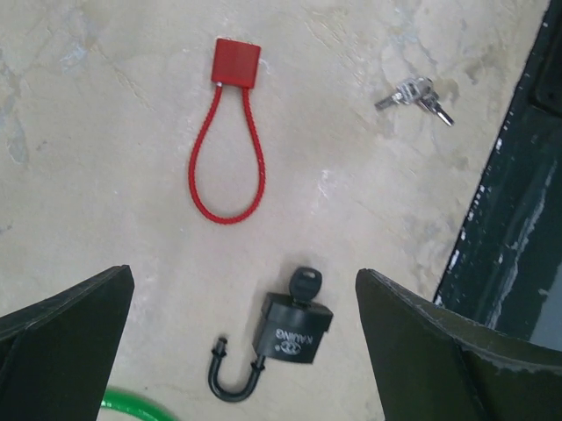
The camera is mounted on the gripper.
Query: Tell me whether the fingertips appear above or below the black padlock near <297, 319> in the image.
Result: above
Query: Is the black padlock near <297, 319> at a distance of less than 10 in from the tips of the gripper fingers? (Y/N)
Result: Y
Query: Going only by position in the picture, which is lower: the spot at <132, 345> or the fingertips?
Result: the spot at <132, 345>
